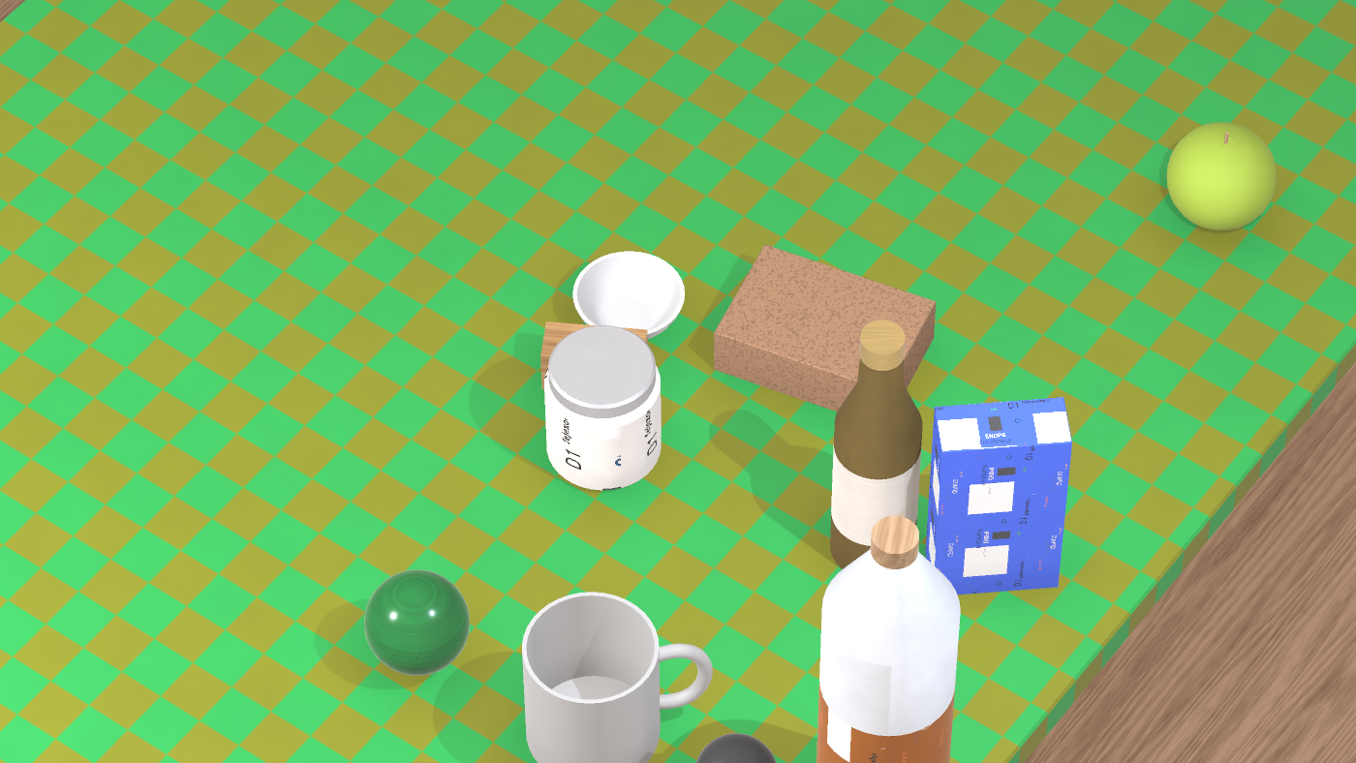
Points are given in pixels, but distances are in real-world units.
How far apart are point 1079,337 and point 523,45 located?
0.50m

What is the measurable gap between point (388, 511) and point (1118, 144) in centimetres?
63.9

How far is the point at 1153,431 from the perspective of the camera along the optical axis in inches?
133.64

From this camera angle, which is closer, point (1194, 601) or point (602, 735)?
point (602, 735)

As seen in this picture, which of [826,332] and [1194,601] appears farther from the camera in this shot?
[1194,601]

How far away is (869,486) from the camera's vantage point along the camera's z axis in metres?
3.23

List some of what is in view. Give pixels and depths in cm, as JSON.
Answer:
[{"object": "jar", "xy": [602, 408], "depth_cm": 328.8}]

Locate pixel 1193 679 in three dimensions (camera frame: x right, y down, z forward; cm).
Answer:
(44.9, 25.9, 412.2)

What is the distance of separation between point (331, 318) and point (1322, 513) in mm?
1146

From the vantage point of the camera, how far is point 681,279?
344.9cm

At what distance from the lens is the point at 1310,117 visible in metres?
3.58

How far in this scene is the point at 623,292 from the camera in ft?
11.39

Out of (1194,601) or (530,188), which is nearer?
(530,188)

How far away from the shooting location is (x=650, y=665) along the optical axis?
3147 millimetres

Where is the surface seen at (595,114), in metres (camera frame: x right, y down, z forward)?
(-0.063, -0.202, 3.589)

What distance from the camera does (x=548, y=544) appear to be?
3.33 meters

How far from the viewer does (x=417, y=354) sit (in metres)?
3.44

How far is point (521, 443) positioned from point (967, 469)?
36.5 cm
